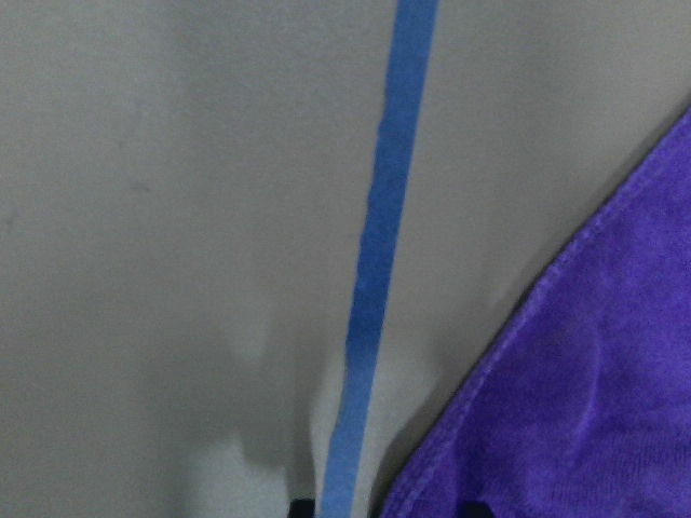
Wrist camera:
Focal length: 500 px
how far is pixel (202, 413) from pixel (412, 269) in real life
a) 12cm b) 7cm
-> b
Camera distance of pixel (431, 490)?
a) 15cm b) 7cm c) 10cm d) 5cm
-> a
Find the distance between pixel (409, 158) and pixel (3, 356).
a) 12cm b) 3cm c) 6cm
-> a
